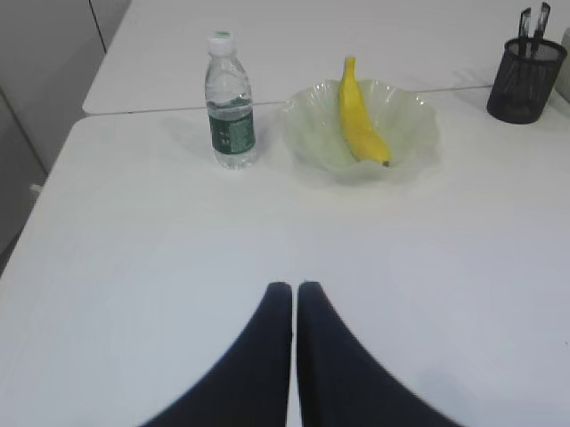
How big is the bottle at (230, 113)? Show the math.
True size ≈ 17.6 cm
Opposite edges: (220, 31), (237, 168)
Size in the image = √((237 − 220)² + (168 − 31)²) = 138 px
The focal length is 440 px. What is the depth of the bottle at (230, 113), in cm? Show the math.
Depth = focal length × true size / size in the image = 440 × 17.6 / 138 = 56.1 cm
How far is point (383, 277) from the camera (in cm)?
45.7
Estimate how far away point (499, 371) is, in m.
0.382
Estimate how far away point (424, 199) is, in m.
0.543
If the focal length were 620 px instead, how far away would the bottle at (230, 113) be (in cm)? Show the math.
Depth = focal length × true size / size in the image = 620 × 17.6 / 138 = 79.1 cm
